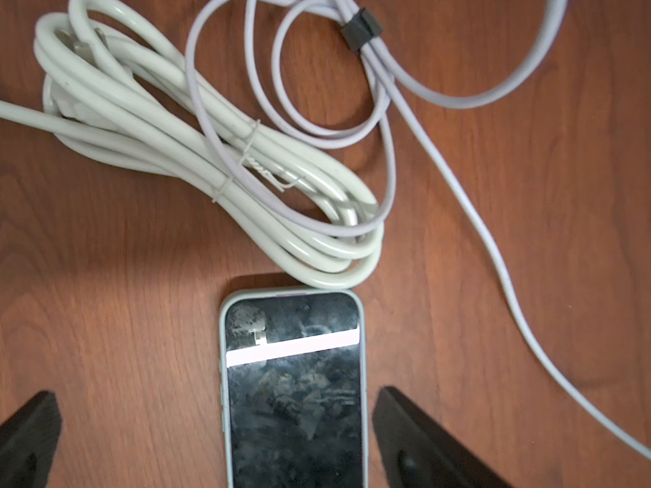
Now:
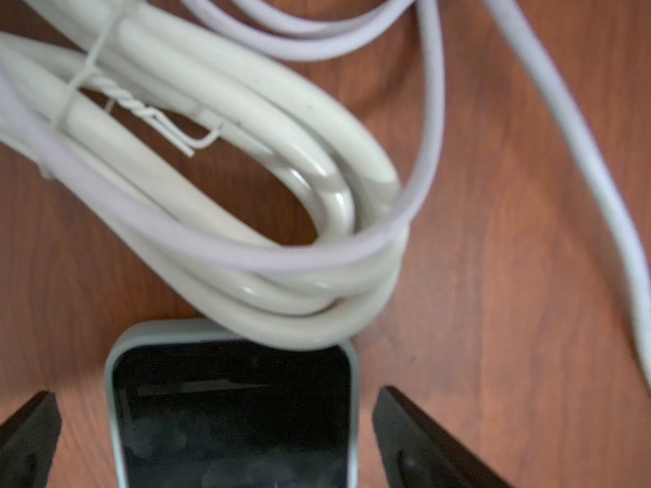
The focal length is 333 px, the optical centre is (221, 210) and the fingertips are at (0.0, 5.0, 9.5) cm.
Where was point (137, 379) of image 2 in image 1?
[238, 320]
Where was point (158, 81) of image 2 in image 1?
[269, 158]
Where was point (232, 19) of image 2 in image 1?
[295, 130]
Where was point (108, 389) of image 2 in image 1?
[221, 326]
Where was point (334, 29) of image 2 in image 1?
[342, 134]
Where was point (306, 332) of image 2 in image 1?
[336, 280]
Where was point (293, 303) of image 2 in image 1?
[330, 263]
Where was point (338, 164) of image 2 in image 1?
[348, 196]
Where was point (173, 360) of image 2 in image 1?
[259, 307]
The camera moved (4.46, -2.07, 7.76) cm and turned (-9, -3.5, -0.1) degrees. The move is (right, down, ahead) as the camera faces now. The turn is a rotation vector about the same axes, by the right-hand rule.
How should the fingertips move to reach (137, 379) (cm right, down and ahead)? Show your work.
Match in image 1: (238, 320)
Lens distortion: small
With the camera's turn undone = (238, 320) rotated by (9, 3.5, 0.1) degrees = (257, 265)
Parallax in x = 257 - 137 = 120 px
Pixels from centre = 257 - 221 = 36 px
Depth = (focal length * move right - pixels from centre * move ahead) / parallax = (333 * 4.46 - 36 * 7.76) / 120 = (1485.18 - 279.36) / 120 = 1205.82 / 120 = 10.0 cm
Right of the camera ~ -2.5 cm
Down from the camera ~ 4.8 cm
From the fingertips = (right, down, depth) - fingertips = (-2.5, 4.8, 10.0) - (0.0, 5.0, 9.5) = (-2.5, -0.2, 0.5) cm
Is that point where the fingertips would close? maybe
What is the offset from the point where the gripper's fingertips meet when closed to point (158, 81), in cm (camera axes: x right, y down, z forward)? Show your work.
Match in image 1: (269, 158)
Lens distortion: small
With the camera's turn undone = (269, 158) rotated by (9, 3.5, 0.1) degrees = (292, 102)
Parallax in x = 292 - 158 = 134 px
Pixels from centre = 292 - 221 = 71 px
Depth = (focal length * move right - pixels from centre * move ahead) / parallax = (333 * 4.46 - 71 * 7.76) / 134 = (1485.18 - 550.96) / 134 = 934.22 / 134 = 7.0 cm
Right of the camera = (x - centre x) * depth / focal length = (158 - 221) * 7.0 / 333 = -1.3 cm
Down from the camera = (y - centre y) * depth / focal length = (81 - 210) * 7.0 / 333 = -2.7 cm
From the fingertips = (right, down, depth) - fingertips = (-1.3, -2.7, 7.0) - (0.0, 5.0, 9.5) = (-1.3, -7.7, -2.5) cm
Is that point where the fingertips would close? no
